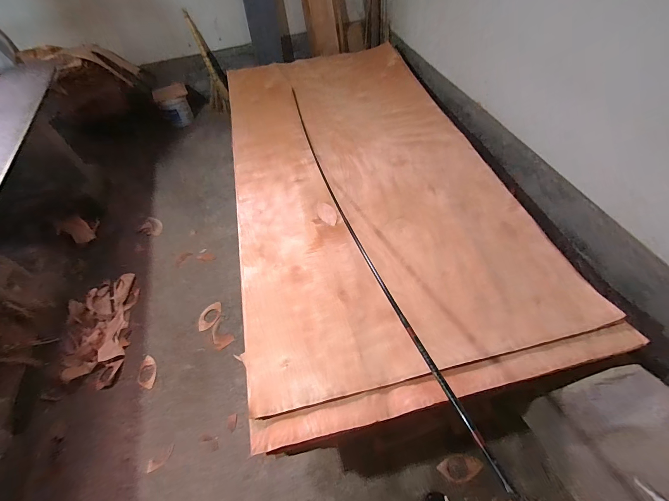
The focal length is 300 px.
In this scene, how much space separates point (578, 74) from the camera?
4.306ft

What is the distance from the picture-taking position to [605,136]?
3.950ft

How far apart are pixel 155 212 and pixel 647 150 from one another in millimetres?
2575

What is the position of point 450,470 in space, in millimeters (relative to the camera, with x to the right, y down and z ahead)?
(444, 842, 1151)

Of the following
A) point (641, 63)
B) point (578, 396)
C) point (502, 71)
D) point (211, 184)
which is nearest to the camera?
point (578, 396)

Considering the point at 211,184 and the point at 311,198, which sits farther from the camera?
the point at 211,184

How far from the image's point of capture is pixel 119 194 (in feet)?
7.49

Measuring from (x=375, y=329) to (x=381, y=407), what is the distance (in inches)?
10.44

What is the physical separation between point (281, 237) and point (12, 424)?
51.68 inches

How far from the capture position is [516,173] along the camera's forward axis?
1741 millimetres

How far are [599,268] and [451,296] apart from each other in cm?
80.6

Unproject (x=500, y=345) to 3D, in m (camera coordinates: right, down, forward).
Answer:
(0.568, 0.327, 1.027)

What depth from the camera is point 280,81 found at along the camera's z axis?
225.7 cm

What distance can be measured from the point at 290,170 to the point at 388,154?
549 mm

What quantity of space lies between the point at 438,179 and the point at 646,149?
29.41 inches

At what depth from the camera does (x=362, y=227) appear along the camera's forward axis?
4.566ft

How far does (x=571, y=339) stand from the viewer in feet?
3.36

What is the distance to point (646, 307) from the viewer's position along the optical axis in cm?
116.5

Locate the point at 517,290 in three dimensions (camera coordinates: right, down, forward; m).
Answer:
(0.699, 0.152, 1.147)

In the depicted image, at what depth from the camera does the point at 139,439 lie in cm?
129.9

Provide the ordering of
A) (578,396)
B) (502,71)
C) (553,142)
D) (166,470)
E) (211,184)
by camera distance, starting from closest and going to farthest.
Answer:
(578,396), (166,470), (553,142), (502,71), (211,184)

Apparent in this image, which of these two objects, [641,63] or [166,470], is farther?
[166,470]

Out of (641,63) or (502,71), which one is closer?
(641,63)
